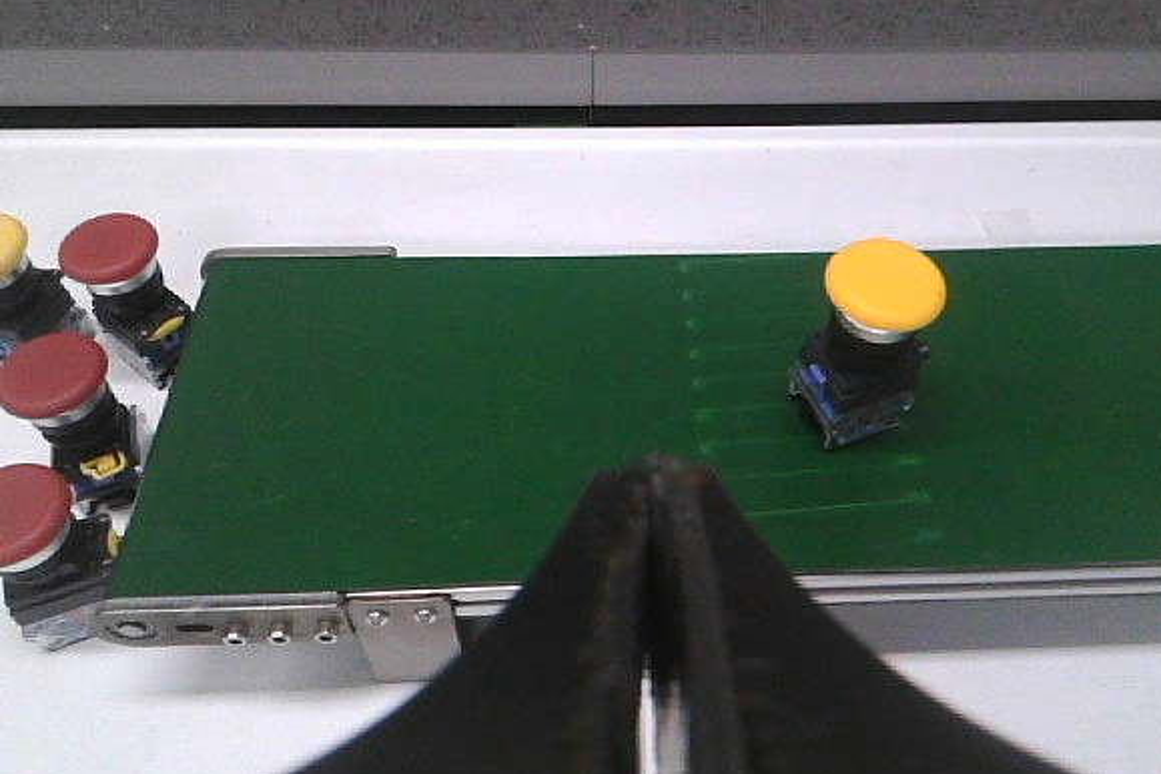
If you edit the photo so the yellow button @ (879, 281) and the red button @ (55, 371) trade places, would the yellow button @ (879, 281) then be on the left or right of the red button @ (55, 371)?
left
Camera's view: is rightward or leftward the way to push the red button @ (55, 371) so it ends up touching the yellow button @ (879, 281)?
rightward
